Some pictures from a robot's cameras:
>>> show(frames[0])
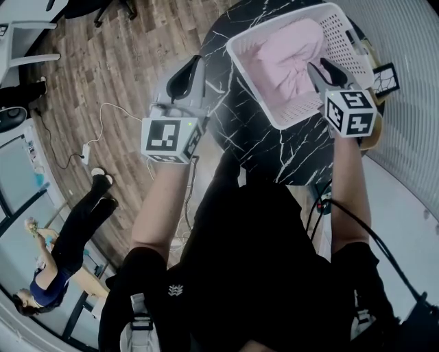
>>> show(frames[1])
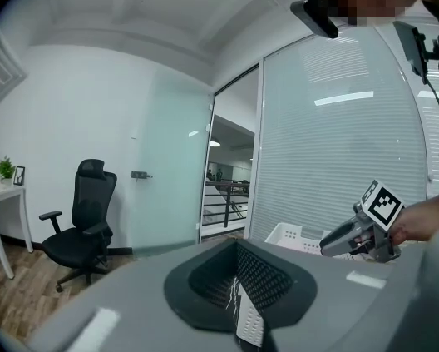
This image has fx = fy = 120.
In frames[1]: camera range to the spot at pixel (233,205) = 271 cm
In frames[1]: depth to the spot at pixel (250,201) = 100 cm
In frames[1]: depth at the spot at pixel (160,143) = 146 cm
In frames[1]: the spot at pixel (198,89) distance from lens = 166 cm
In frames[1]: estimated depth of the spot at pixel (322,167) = 60 cm
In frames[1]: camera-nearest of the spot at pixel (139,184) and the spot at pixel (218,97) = the spot at pixel (139,184)
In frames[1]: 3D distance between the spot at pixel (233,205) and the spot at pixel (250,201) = 176 cm
